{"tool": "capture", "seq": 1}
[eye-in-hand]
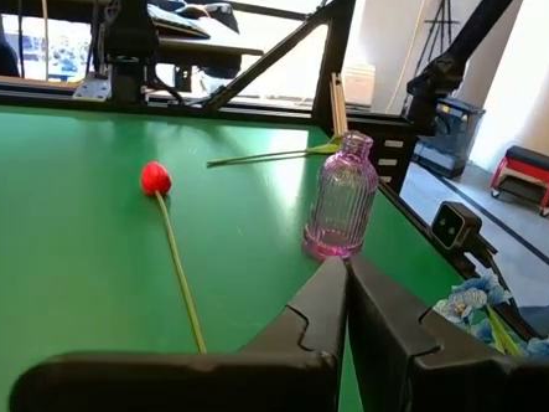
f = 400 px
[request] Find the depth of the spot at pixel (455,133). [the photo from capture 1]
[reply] 3.09 meters
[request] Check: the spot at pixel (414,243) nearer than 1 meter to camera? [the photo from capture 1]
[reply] yes
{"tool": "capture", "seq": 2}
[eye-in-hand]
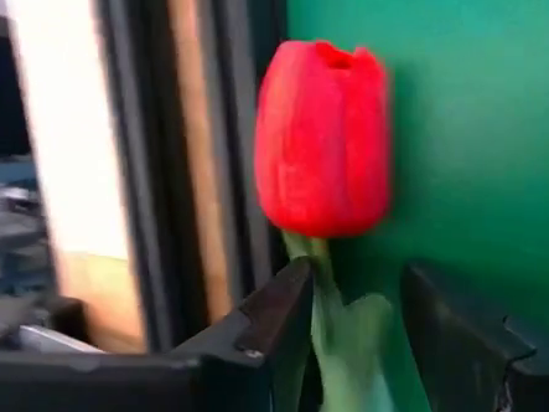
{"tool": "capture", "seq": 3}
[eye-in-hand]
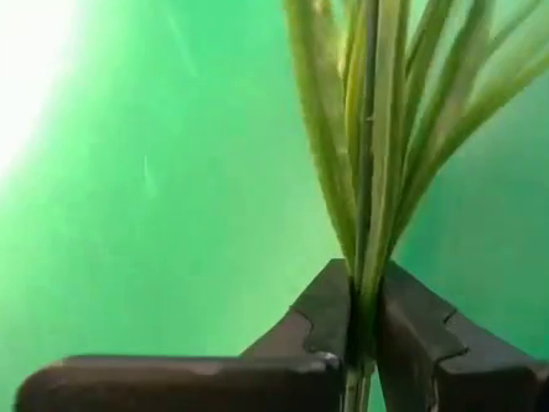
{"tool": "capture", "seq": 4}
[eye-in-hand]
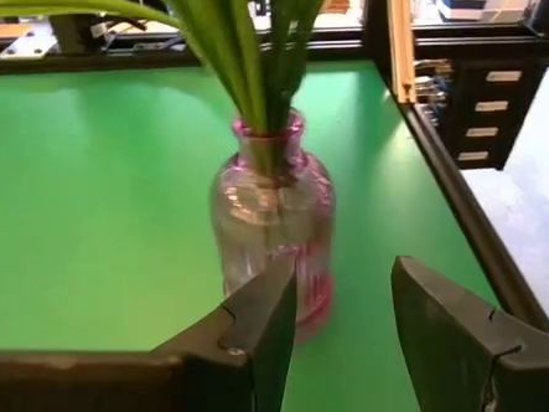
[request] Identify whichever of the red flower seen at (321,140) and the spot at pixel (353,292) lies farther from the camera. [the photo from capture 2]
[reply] the spot at pixel (353,292)
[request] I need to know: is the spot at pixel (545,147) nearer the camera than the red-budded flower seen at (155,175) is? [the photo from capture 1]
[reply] no
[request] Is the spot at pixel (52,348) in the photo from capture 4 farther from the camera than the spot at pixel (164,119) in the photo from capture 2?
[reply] yes
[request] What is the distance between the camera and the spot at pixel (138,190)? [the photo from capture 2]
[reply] 0.17 meters
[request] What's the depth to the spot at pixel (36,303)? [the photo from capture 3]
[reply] 0.22 meters
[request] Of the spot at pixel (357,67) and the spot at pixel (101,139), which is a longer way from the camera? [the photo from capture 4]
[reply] the spot at pixel (357,67)
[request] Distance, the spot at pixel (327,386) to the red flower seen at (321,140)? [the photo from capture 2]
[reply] 0.08 meters
